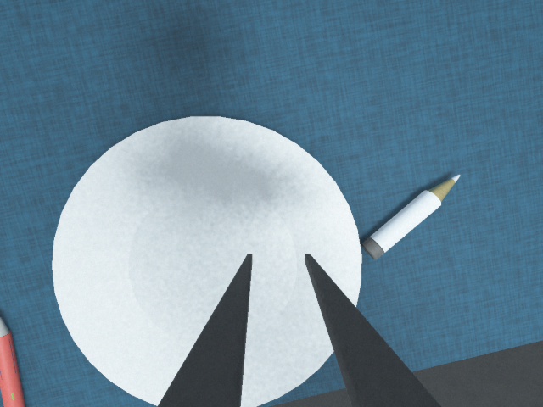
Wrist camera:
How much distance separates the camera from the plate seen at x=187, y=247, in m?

0.240 meters.

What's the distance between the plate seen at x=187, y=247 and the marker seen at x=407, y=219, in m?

0.195 meters.

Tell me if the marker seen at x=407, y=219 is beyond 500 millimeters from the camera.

Nope.

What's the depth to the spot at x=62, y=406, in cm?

25.3 centimeters.

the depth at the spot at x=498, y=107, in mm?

245 millimeters.

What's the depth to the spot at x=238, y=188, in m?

0.237 meters.

